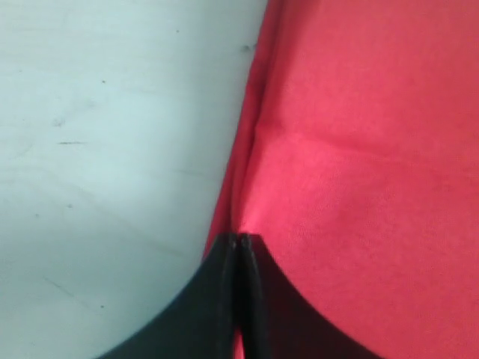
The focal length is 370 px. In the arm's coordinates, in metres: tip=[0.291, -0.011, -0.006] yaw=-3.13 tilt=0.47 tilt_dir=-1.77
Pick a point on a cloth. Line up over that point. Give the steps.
Cloth: at (360, 186)
Where the gripper would land: (237, 254)
Gap right in the picture ~ 0.045 m
Gap up in the picture ~ 0.025 m
Picture right, in the arm's axes = (cos(yaw), sin(yaw)) = (cos(-3.13), sin(-3.13)) = (-1.000, -0.012)
Picture up, in the arm's axes = (-sin(yaw), cos(yaw)) = (0.012, -1.000)
Move = gap right * picture right + gap up * picture up = 0.045 * (-1.000, -0.012) + 0.025 * (0.012, -1.000) = (-0.045, -0.026) m
Target = tip + move = (0.291, -0.011) + (-0.045, -0.026) = (0.246, -0.037) m
Distance to move = sqrt((-0.045)**2 + (-0.026)**2) = 0.052 m
Lined up already (within 0.02 m)? 0.052 >= 0.02, so no
